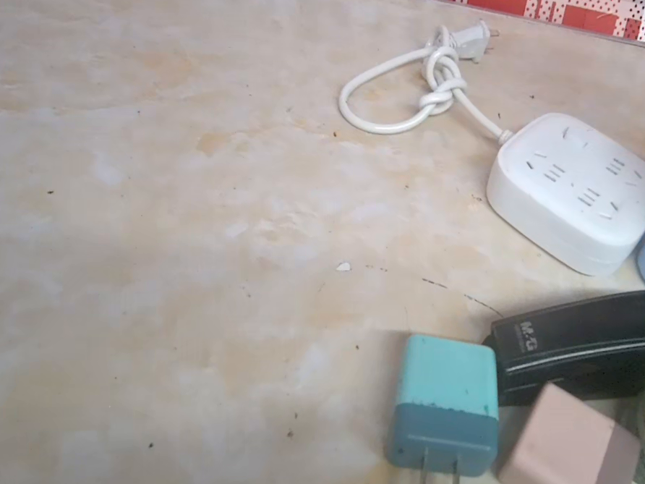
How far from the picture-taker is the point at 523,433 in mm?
177

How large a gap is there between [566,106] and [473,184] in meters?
0.143

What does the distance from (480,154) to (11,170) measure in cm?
25.4

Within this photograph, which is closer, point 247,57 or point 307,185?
point 307,185

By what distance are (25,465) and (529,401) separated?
18.8cm

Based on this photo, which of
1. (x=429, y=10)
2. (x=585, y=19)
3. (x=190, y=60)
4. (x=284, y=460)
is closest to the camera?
(x=284, y=460)

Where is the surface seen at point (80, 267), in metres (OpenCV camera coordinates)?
(-0.101, 0.011, 0.256)

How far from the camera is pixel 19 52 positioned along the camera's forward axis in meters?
0.357

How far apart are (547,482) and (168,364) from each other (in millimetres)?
158

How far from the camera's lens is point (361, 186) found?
29.7cm

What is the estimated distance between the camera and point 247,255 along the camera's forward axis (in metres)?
0.262

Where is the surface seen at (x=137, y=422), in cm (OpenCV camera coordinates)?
(-6.5, 6.4, 21.0)

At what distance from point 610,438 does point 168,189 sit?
9.59 inches

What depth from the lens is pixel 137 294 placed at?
0.248 metres

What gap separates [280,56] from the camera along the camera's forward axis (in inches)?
14.96

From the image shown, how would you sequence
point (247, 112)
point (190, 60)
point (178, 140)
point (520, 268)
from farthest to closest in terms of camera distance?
point (190, 60)
point (247, 112)
point (178, 140)
point (520, 268)

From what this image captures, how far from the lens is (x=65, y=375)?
223mm

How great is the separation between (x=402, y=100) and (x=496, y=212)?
0.115 metres

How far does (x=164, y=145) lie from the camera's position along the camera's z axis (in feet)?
1.022

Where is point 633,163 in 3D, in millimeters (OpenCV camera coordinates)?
(200, -49, 278)

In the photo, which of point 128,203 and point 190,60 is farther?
point 190,60

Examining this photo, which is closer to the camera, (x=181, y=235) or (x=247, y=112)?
(x=181, y=235)

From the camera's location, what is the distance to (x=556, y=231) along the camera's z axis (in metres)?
0.253
